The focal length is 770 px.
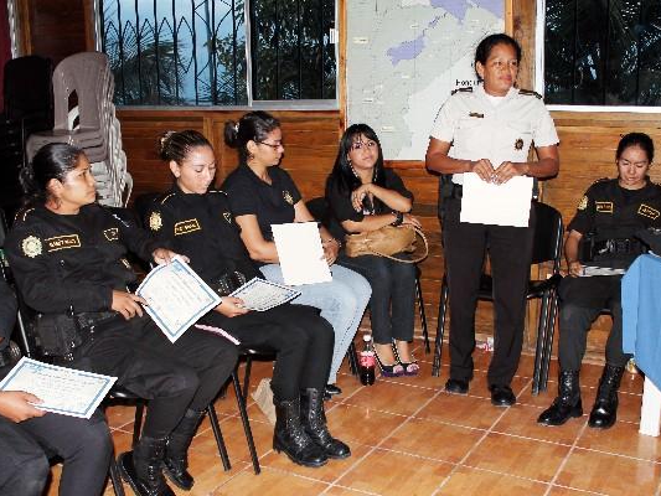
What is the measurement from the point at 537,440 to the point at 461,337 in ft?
2.16

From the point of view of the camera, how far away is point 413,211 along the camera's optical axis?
4.43m

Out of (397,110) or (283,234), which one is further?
(397,110)

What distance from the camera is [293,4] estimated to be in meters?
4.67

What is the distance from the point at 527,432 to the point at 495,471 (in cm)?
41

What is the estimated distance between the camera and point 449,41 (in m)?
4.16

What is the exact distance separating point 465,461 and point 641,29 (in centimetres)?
231

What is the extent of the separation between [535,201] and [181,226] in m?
1.62

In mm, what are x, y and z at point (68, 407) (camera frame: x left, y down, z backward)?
(713, 434, -2127)

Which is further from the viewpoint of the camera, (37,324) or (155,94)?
(155,94)

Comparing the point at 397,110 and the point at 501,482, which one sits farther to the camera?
the point at 397,110

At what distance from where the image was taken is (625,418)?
3321mm

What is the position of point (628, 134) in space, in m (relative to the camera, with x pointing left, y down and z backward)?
(-1.40, -0.53, -3.62)

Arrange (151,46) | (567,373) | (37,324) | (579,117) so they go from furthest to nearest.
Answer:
(151,46) > (579,117) > (567,373) > (37,324)

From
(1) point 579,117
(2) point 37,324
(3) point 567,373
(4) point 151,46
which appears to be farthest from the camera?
(4) point 151,46

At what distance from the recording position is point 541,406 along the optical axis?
3.49m

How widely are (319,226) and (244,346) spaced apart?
3.08ft

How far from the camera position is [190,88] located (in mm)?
5189

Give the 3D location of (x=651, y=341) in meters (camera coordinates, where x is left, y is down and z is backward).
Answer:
(-1.21, 0.35, -2.89)

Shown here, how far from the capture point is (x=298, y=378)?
2.95 meters

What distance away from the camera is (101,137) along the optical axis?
4.97m

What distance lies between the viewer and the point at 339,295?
11.1ft

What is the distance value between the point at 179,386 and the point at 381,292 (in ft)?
4.85
